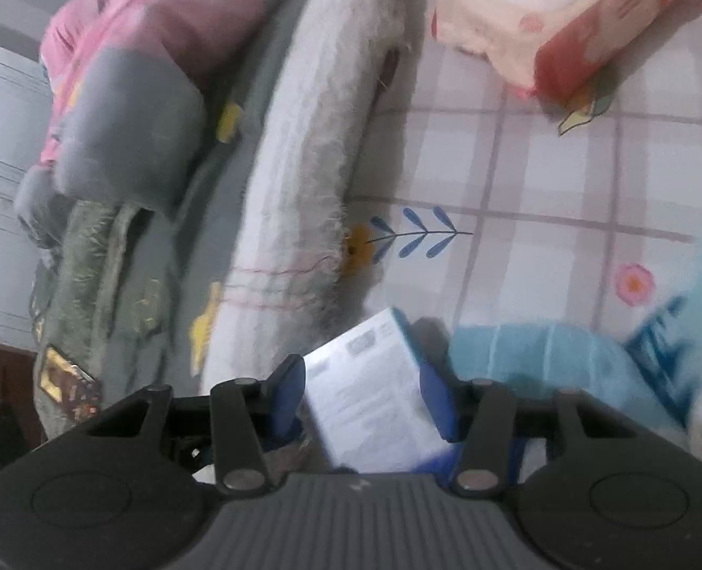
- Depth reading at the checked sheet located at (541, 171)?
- About 21 cm
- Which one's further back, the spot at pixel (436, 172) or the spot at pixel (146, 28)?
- The spot at pixel (146, 28)
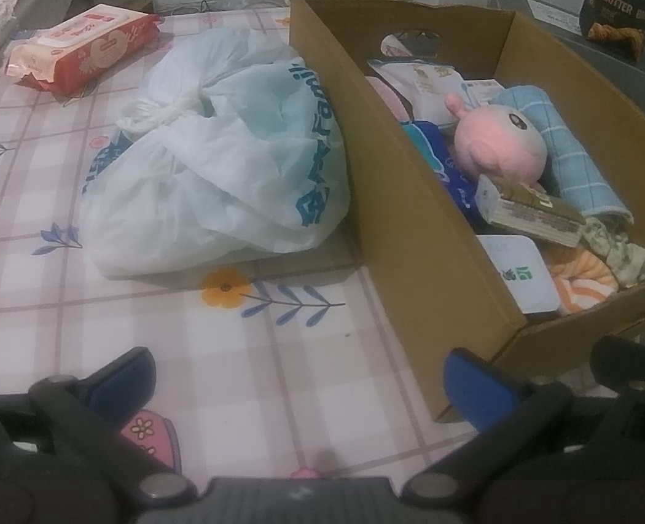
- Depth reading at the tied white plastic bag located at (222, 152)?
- About 26 cm
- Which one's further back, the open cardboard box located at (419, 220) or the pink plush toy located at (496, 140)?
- The pink plush toy
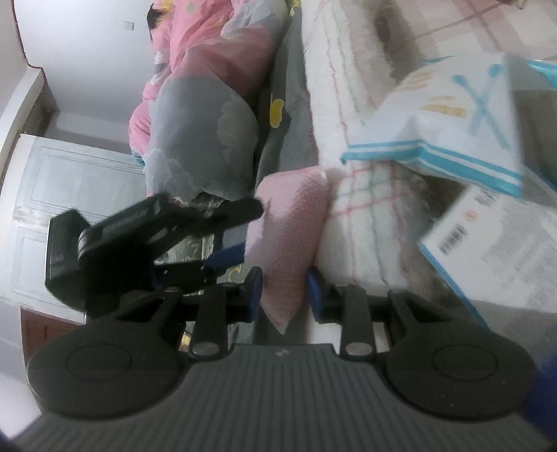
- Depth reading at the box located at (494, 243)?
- About 9 cm
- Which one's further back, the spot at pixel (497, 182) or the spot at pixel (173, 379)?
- The spot at pixel (497, 182)
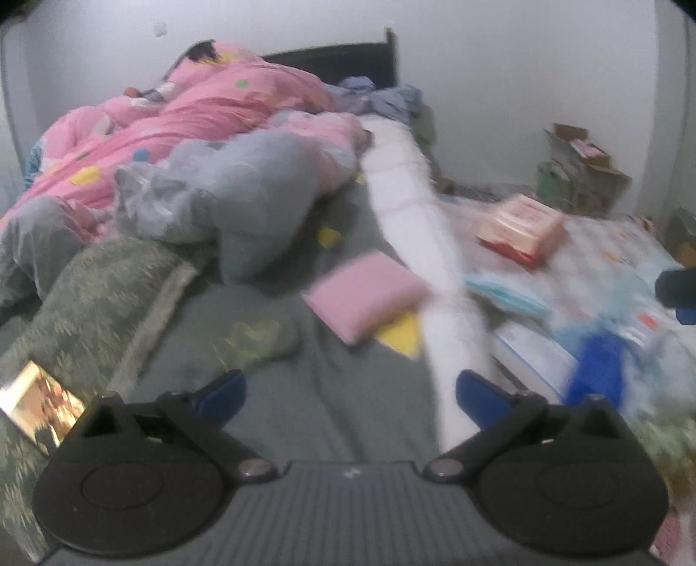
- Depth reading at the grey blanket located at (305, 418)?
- About 24 cm
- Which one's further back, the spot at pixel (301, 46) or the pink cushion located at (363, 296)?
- The spot at pixel (301, 46)
